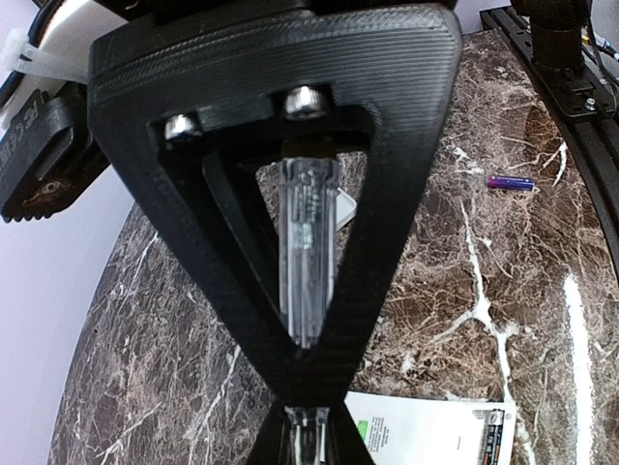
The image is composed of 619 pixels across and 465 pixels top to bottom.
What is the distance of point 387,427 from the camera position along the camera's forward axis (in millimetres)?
186

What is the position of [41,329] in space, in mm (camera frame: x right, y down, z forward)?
(-449, 166, 434)

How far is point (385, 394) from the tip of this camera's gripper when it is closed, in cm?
14.9

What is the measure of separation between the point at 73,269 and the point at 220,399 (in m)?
0.429

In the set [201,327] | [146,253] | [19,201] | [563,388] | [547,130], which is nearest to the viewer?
[19,201]

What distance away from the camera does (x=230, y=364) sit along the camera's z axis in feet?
0.967

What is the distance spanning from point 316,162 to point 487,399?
205mm

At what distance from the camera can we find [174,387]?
312mm

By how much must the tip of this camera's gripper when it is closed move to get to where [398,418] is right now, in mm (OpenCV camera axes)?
(61, 65, 94)

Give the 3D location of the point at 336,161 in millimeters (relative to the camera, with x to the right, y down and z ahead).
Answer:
(7, -15, 68)

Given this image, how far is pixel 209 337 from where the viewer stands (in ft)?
1.074

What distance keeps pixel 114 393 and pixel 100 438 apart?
69 mm

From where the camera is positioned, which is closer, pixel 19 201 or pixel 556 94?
pixel 19 201

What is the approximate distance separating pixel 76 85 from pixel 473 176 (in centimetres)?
30.0

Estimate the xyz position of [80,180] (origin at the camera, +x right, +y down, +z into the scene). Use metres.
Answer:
(-0.077, -0.018, 0.097)

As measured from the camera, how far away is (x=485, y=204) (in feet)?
0.835

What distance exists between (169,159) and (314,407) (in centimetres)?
6.5

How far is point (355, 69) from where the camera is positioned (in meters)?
0.045

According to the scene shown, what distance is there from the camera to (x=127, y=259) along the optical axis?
511 millimetres

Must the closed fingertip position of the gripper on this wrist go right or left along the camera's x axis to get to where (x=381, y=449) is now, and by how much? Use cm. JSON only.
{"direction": "right", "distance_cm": 4.9}

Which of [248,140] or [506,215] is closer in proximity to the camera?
[248,140]

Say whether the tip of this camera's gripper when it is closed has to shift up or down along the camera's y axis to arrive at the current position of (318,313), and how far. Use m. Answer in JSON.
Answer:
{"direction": "up", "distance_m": 0.037}

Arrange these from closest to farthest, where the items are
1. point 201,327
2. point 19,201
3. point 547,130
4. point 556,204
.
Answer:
point 19,201
point 556,204
point 547,130
point 201,327

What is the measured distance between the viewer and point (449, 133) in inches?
12.47

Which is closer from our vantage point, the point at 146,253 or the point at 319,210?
the point at 319,210

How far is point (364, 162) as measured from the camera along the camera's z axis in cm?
35.4

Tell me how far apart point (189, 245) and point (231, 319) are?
18 millimetres
